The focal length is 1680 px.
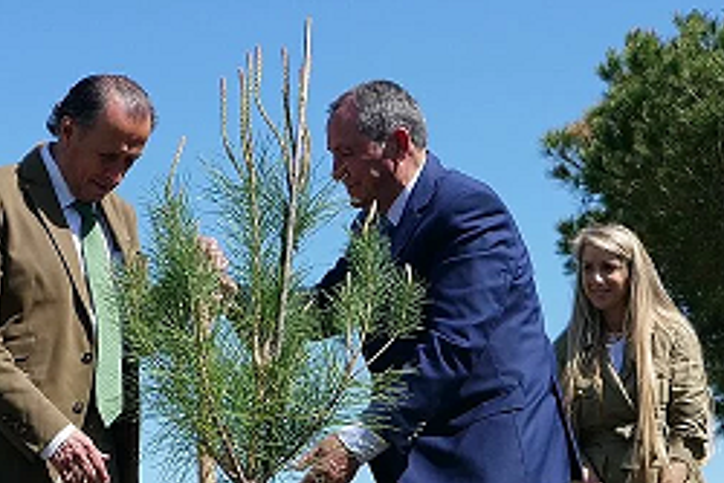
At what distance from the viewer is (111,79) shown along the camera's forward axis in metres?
4.43

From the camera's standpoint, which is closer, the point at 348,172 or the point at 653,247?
the point at 348,172

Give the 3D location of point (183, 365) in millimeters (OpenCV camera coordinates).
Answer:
(-354, 249, 3369)

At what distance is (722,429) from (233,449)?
1062 cm

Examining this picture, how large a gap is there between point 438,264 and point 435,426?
42cm

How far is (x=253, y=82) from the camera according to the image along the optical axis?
11.7 feet

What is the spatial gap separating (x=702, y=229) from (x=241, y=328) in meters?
9.28

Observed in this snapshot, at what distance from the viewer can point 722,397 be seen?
43.1 ft

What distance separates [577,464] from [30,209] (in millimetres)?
1633

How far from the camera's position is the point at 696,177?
1222 cm

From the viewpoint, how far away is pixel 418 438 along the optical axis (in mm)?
4253

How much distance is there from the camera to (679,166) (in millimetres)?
12332

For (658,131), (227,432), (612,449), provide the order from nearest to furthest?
(227,432), (612,449), (658,131)

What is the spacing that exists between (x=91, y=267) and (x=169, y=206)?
3.44 feet

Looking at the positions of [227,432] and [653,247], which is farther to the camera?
[653,247]

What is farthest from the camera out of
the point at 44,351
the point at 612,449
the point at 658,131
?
the point at 658,131

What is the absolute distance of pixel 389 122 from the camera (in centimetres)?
436

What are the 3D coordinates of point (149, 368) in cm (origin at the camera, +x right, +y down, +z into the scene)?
(-43, 26, 343)

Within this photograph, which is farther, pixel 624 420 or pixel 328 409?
pixel 624 420

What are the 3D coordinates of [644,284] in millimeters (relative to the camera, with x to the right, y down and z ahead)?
(949, 145, 5617)

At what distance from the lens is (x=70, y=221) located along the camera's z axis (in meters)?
4.54

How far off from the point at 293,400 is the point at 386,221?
1103mm

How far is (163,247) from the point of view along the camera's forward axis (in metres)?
3.50
